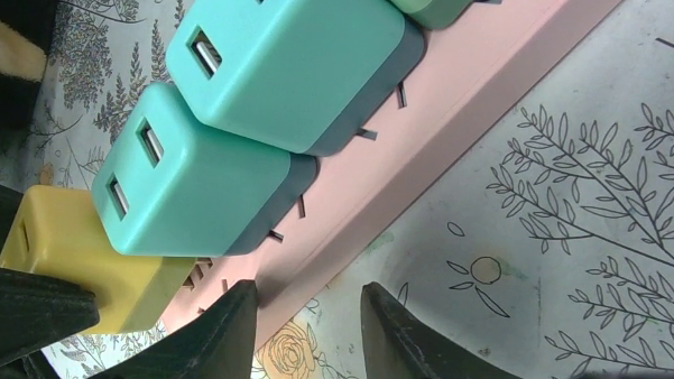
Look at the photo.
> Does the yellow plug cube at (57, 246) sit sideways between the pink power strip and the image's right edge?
no
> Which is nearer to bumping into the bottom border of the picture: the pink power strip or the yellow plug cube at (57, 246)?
the yellow plug cube
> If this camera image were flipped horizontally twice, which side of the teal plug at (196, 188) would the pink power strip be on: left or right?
right
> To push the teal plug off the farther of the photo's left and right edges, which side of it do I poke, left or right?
left
